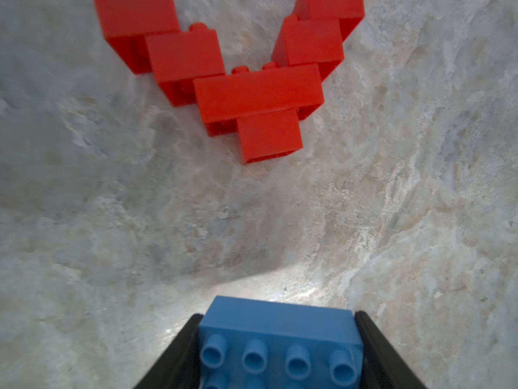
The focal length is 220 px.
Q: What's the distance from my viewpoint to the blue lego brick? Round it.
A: 8 centimetres
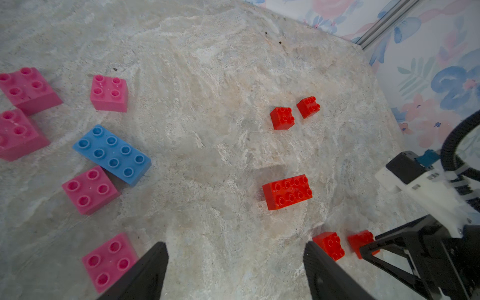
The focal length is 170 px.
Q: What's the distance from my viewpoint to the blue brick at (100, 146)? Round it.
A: 17 centimetres
